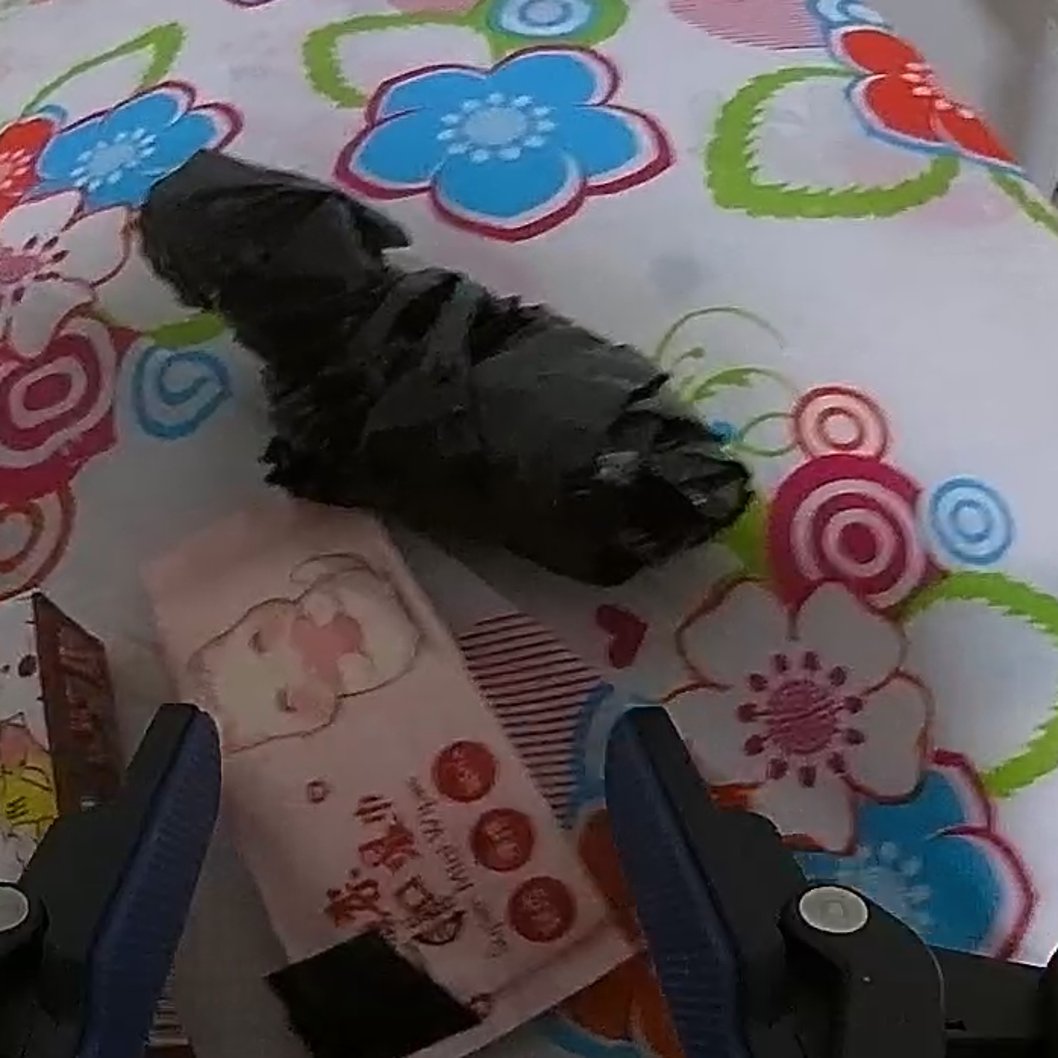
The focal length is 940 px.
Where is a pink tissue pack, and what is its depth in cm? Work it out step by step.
Pixel: (379, 798)
Edge pixels: (238, 845), (489, 709)
Apparent size = √((489 − 238)² + (845 − 709)²) = 285 px
Actual size ≈ 4.0 cm
Distance = focal length × actual size ÷ apparent size = 940 × 4.0 ÷ 285 = 13.2 cm
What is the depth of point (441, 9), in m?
0.27
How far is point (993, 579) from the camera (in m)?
0.13
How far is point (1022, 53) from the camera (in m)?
0.59
